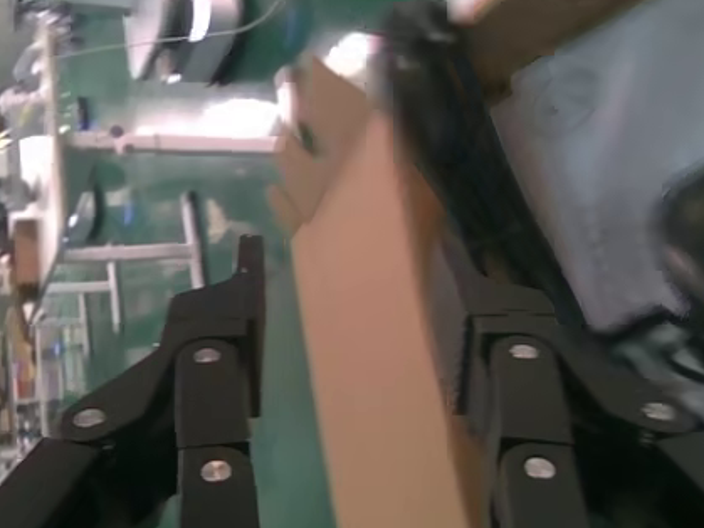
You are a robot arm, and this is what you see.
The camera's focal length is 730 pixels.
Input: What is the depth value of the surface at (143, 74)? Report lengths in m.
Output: 2.31
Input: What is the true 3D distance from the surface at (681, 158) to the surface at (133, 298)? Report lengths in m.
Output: 4.03
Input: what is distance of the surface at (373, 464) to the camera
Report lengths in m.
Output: 0.39
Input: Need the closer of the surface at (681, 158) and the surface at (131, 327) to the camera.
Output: surface at (681, 158)
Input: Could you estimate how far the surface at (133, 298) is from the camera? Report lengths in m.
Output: 4.04
